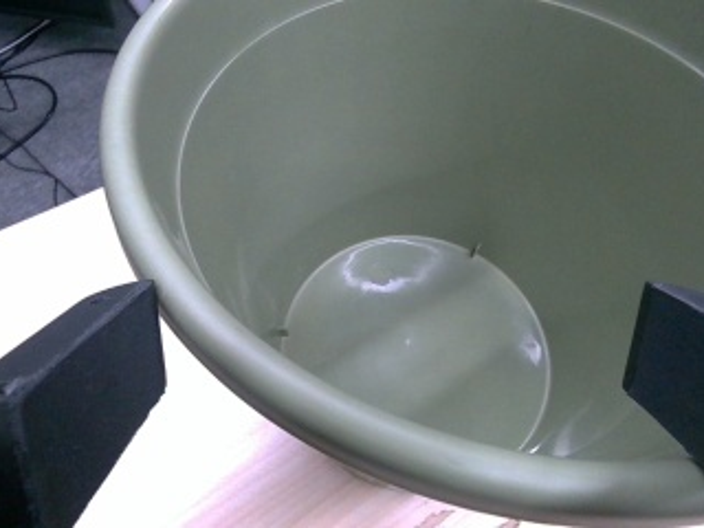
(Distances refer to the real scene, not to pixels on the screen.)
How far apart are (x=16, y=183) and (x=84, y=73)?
18.67 inches

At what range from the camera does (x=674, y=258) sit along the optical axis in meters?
0.18

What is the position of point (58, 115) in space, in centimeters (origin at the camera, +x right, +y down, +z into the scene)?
(-90.0, -45.5, 145.3)

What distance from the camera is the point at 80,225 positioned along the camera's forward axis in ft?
1.15

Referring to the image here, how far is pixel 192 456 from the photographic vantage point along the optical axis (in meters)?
0.26

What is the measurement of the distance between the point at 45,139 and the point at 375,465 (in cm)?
165.4

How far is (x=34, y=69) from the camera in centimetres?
156.3

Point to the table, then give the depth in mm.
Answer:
(27, 265), 333 mm

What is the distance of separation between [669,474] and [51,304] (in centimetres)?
34.6

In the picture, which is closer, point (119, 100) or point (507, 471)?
point (507, 471)

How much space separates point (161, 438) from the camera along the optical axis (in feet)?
0.88

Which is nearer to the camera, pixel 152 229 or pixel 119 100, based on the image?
pixel 152 229

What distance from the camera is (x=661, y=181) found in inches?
7.33

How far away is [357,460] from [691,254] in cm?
16.2

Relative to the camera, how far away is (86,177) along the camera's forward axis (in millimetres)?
1333

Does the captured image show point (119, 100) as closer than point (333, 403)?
No

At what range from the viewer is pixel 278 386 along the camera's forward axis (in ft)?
0.28

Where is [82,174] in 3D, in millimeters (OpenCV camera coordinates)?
(-757, -251, 1336)
